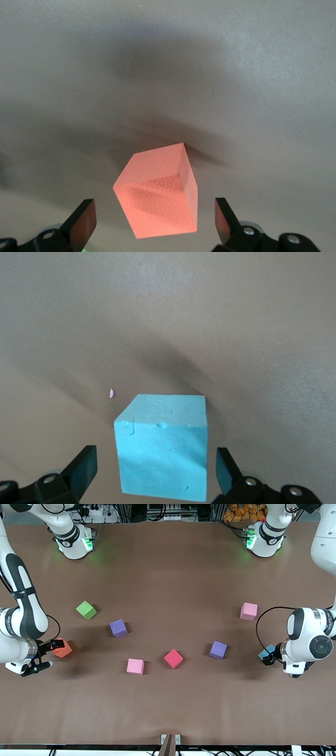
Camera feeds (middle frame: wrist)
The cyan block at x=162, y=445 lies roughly 0.04m from the fingertips.
